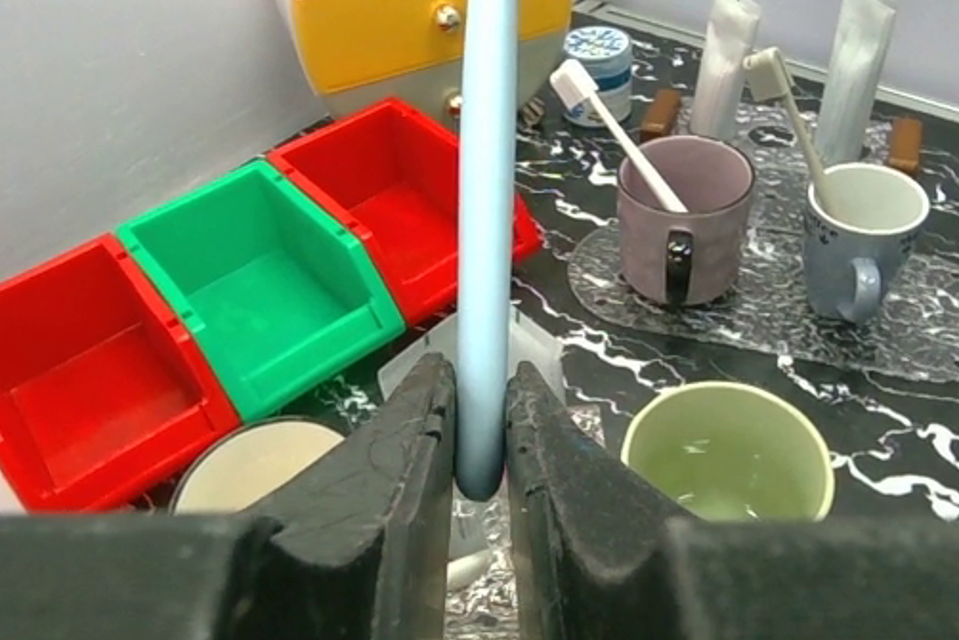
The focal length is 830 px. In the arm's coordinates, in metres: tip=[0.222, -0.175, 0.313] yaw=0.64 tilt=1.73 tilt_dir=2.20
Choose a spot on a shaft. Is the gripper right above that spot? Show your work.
Shaft: pixel (488, 98)
Where the gripper would land: (478, 375)
Gap right in the picture ≈ 0.005 m
Gap up in the picture ≈ 0.021 m
Picture right, in the arm's axes = (cos(yaw), sin(yaw)) = (cos(0.64), sin(0.64)) = (0.802, 0.597)
Picture up, in the arm's axes = (-sin(yaw), cos(yaw)) = (-0.597, 0.802)
Move = gap right × picture right + gap up × picture up = 0.005 × (0.802, 0.597) + 0.021 × (-0.597, 0.802) = (-0.009, 0.020) m
New position = tip + move = (0.222, -0.175) + (-0.009, 0.020) = (0.213, -0.155) m
Length of the move = √((-0.009)² + 0.020²) = 0.022 m
Lined up (within 0.02 m)? 0.022 ≥ 0.02, so no
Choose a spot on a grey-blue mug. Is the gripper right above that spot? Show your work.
Grey-blue mug: pixel (862, 232)
Where the gripper would land: (478, 375)
Gap right in the picture ≈ 0.201 m
Gap up in the picture ≈ 0.275 m
Picture right, in the arm's axes = (cos(yaw), sin(yaw)) = (cos(0.64), sin(0.64)) = (0.802, 0.597)
Picture up, in the arm's axes = (-sin(yaw), cos(yaw)) = (-0.597, 0.802)
Move = gap right × picture right + gap up × picture up = 0.201 × (0.802, 0.597) + 0.275 × (-0.597, 0.802) = (-0.003, 0.341) m
New position = tip + move = (0.222, -0.175) + (-0.003, 0.341) = (0.219, 0.166) m
Length of the move = √((-0.003)² + 0.341²) = 0.341 m
Lined up (within 0.02 m)? 0.341 ≥ 0.02, so no
